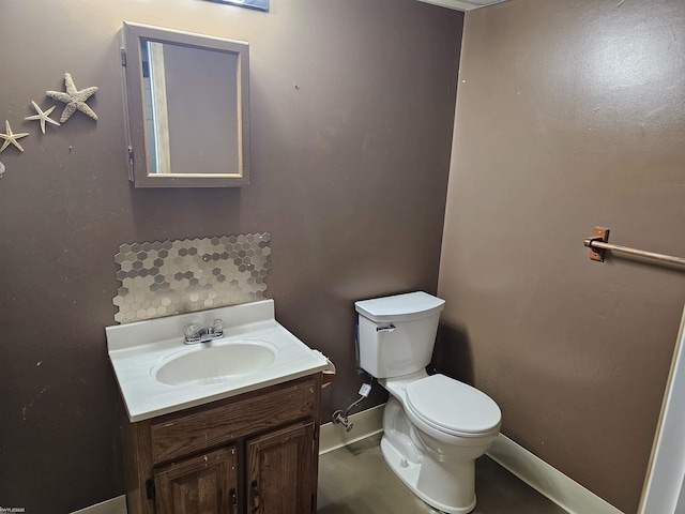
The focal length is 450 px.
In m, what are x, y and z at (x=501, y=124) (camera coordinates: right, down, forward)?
(0.72, -0.60, 2.05)

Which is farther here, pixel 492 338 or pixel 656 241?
pixel 492 338

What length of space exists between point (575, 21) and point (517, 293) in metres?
1.12

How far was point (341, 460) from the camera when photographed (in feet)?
7.20

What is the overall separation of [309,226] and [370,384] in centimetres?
92

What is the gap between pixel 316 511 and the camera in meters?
1.78

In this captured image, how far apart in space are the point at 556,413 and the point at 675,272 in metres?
0.78

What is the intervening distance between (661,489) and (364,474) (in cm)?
170

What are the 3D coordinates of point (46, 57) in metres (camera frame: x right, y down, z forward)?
(-0.88, -0.59, 1.34)

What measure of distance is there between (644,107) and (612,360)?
36.5 inches

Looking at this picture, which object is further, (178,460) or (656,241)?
(656,241)

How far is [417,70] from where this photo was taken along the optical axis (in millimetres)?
2090

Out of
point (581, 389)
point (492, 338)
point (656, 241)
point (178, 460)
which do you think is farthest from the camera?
point (492, 338)

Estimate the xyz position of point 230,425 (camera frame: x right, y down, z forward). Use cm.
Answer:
(-34, 52, 139)

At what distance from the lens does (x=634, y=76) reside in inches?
61.9

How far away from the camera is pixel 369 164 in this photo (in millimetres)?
2055

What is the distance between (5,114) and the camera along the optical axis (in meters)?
1.32

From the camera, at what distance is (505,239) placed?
208 centimetres

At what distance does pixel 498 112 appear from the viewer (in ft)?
6.74

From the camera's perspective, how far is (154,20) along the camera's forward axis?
1.47m

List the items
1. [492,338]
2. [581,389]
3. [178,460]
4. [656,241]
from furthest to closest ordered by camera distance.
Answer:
[492,338], [581,389], [656,241], [178,460]

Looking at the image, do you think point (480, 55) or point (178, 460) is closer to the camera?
point (178, 460)

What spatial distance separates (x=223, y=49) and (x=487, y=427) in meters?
1.67
